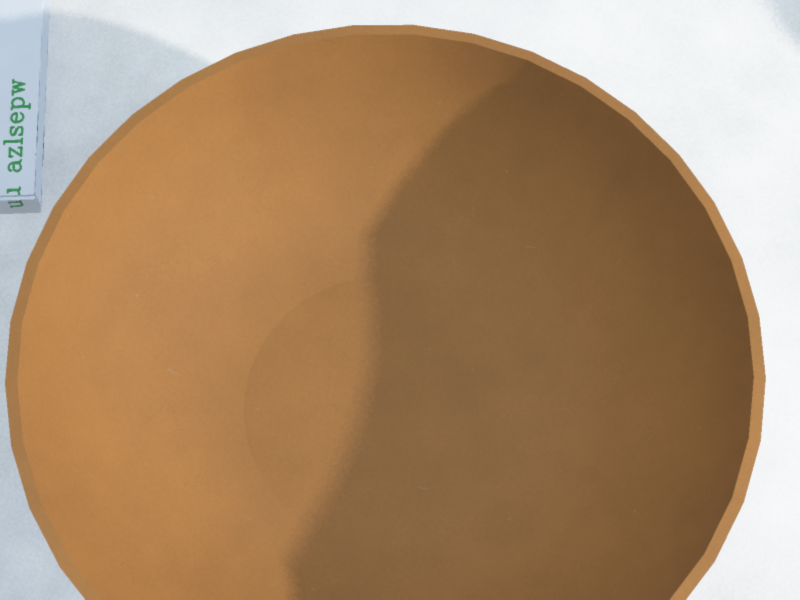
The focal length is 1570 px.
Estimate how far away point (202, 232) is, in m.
0.43
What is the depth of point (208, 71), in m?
0.42
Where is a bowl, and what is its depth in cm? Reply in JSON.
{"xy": [385, 338], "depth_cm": 43.8}
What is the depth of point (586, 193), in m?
0.43
